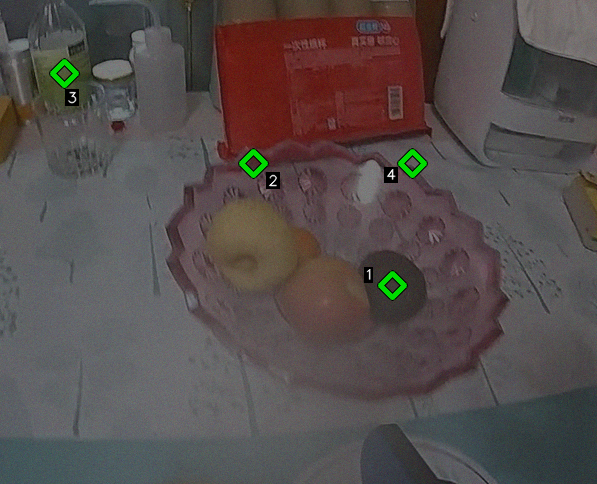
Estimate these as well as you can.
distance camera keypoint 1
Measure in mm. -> Looks like 386 millimetres.
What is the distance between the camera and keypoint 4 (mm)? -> Estimated at 621 millimetres.
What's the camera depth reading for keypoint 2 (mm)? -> Depth: 461 millimetres.
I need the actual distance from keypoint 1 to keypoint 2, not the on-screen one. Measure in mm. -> It comes to 176 millimetres.
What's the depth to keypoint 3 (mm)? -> Roughly 528 millimetres from the viewpoint.
